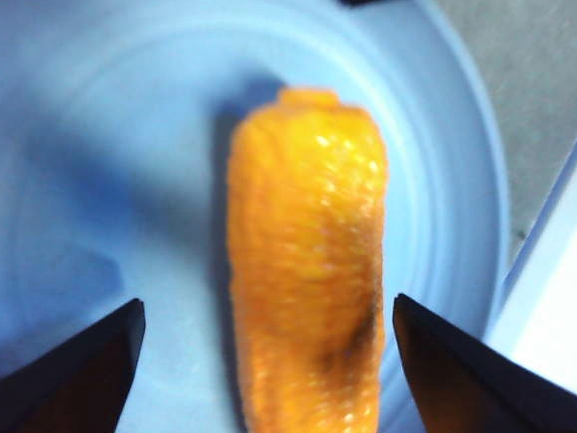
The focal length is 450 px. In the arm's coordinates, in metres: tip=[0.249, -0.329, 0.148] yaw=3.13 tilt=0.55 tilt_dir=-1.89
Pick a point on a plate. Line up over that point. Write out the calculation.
Plate: at (102, 82)
Where the gripper would land: (266, 305)
Error right in the image ≈ -0.053 m
Error up in the image ≈ 0.073 m
Image right, in the arm's axes = (cos(yaw), sin(yaw)) = (cos(3.13), sin(3.13)) = (-1.000, 0.012)
Image up, in the arm's axes = (-sin(yaw), cos(yaw)) = (-0.012, -1.000)
Move = error right × image right + error up × image up = -0.053 × (-1.000, 0.012) + 0.073 × (-0.012, -1.000) = (0.052, -0.074) m
New position = tip + move = (0.249, -0.329) + (0.052, -0.074) = (0.301, -0.403) m
Distance to move = √(0.052² + (-0.074)²) = 0.090 m
Lined up to begin with (within 0.02 m)? 0.090 ≥ 0.02, so no
